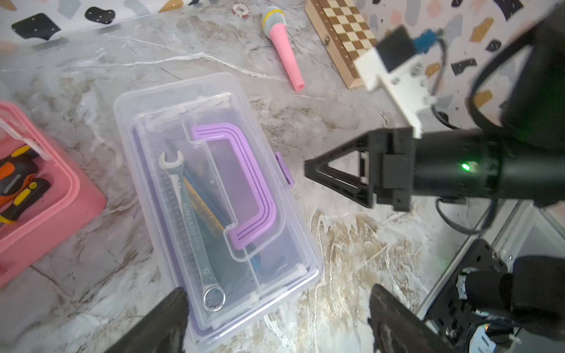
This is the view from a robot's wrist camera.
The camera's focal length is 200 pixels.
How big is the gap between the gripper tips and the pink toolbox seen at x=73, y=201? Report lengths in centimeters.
about 26.3 centimeters
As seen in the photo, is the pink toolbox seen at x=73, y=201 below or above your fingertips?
above
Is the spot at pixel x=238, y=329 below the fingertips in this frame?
yes
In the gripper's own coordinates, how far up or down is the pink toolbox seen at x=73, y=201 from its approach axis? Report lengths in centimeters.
down by 2.7 centimeters
